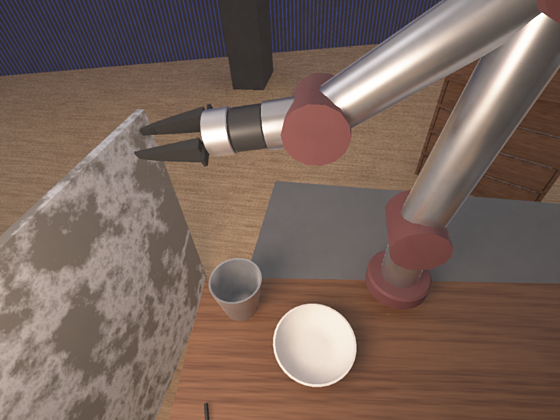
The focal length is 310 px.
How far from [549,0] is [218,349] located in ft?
1.883

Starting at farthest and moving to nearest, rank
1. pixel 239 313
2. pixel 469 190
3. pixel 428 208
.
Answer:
pixel 239 313 > pixel 428 208 > pixel 469 190

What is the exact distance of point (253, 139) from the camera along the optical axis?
408 millimetres

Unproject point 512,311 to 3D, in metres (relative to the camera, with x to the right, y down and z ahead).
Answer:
(0.405, 0.177, 0.543)

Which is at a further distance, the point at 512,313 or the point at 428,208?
the point at 512,313

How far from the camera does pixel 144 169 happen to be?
791mm

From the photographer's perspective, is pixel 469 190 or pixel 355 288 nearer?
pixel 469 190

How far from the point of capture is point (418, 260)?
469 millimetres

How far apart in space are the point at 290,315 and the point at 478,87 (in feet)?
1.355

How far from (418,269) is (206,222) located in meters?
1.243

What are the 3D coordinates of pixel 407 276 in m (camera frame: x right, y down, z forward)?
(0.213, 0.111, 0.522)

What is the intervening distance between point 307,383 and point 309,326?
100 millimetres

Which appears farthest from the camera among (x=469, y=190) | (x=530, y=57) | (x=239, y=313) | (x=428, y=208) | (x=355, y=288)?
(x=355, y=288)

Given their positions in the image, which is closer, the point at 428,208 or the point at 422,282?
the point at 428,208

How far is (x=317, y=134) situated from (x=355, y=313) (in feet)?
1.113

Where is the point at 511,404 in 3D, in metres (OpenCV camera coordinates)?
(0.331, 0.278, 0.446)

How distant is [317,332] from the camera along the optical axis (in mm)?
529

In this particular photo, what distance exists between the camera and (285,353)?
499mm

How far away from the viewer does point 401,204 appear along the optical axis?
482mm

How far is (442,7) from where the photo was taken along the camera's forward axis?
28.9cm

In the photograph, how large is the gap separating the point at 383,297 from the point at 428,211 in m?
0.200

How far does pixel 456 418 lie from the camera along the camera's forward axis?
0.436 m

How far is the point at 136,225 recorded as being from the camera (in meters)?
0.782
